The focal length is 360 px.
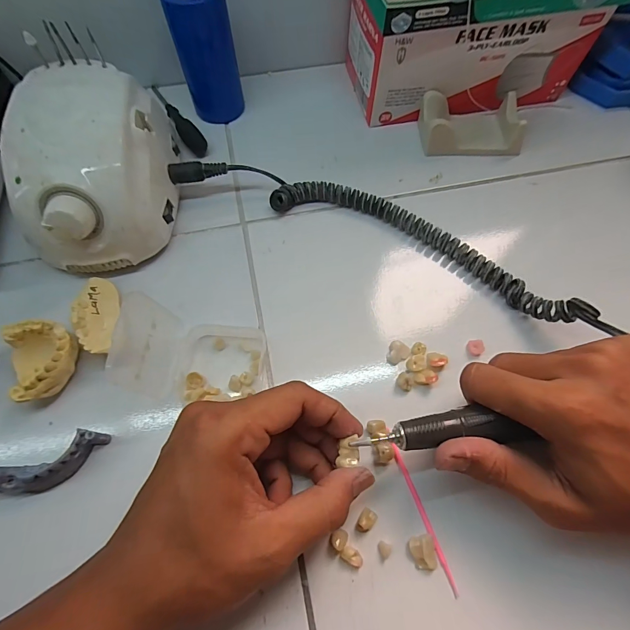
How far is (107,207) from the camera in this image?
25.1cm

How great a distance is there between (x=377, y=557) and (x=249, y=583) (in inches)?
3.41

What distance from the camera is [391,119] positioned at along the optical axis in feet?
1.148

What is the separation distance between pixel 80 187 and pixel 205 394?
0.161m

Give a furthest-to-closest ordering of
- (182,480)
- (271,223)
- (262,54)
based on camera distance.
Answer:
(262,54)
(271,223)
(182,480)

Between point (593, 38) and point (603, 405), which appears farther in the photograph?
point (593, 38)

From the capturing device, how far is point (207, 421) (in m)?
0.173

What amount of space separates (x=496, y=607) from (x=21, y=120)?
1.401 feet

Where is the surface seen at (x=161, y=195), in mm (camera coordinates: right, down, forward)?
(-119, -93, 283)

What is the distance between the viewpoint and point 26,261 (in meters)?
0.299

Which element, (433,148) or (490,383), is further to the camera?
(433,148)

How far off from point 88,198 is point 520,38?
1.175 ft

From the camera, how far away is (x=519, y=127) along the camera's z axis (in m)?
0.318

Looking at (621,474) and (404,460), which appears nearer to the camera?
(621,474)

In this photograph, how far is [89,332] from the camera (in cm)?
25.3

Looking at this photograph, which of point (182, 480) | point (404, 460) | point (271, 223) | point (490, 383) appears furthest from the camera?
point (271, 223)

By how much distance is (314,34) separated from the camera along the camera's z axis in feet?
1.505

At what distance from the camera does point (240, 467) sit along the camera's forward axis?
0.173 m

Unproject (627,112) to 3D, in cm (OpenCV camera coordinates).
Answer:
(31.6, -20.5, 36.8)

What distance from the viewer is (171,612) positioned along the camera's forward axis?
157 mm

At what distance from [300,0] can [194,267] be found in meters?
0.377

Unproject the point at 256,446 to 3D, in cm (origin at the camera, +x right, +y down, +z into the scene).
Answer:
(-2.9, 6.5, 17.9)

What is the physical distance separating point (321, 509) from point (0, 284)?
0.298 metres
